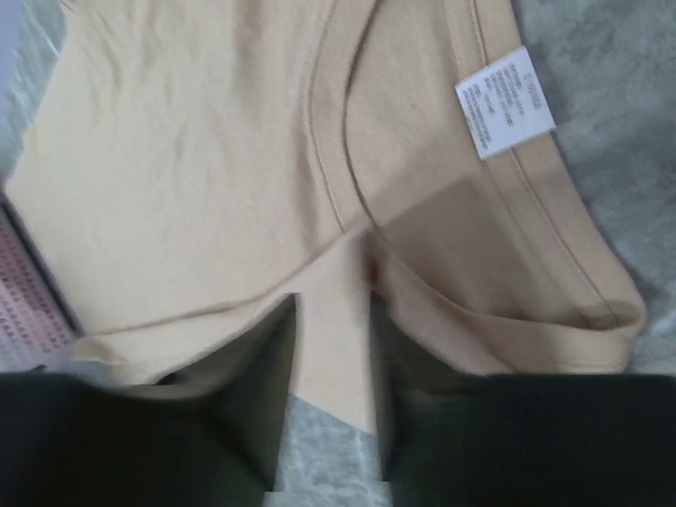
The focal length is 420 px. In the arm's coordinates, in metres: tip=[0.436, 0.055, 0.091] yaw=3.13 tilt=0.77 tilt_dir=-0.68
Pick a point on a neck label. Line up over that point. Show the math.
Neck label: at (506, 100)
Where the gripper would land: (430, 237)
Offset right in the picture ~ 0.029 m
Offset up in the picture ~ 0.064 m
Picture right, in the arm's axes = (cos(yaw), sin(yaw)) = (cos(3.13), sin(3.13)) = (-1.000, 0.012)
Picture up, in the arm's axes = (-sin(yaw), cos(yaw)) = (-0.012, -1.000)
Move = offset right * picture right + offset up * picture up = 0.029 * (-1.000, 0.012) + 0.064 * (-0.012, -1.000) = (-0.030, -0.064) m
Target = tip + move = (0.436, 0.055) + (-0.030, -0.064) = (0.406, -0.009) m
Length of the move = sqrt((-0.030)**2 + (-0.064)**2) = 0.071 m
Lined up before moving (within 0.02 m)? 0.071 >= 0.02, so no
